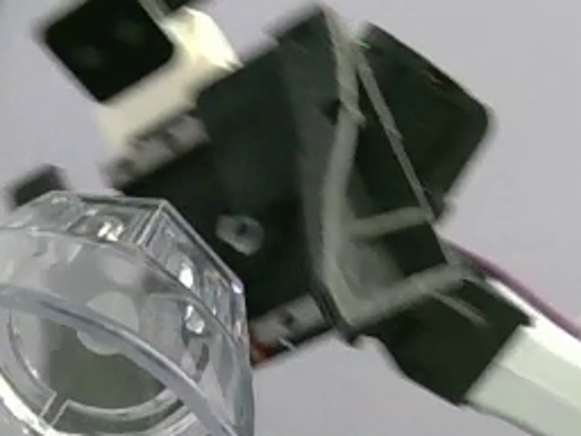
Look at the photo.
From the viewpoint of this photo, point column 73, row 359 is 6.8 inches away.
The z-distance from the camera to point column 500, row 173 is 33.6 inches.
Point column 239, row 135 is at a depth of 12.7 inches.
Taking depth into account, point column 500, row 173 and point column 166, row 123 are 22.4 inches apart.
Point column 166, row 123 sits 13.3 inches from the camera.
The distance from the camera to point column 350, row 173 comes out to 11.6 inches.
The direct distance between point column 73, row 359 and point column 239, row 135 works out to 6.4 inches.
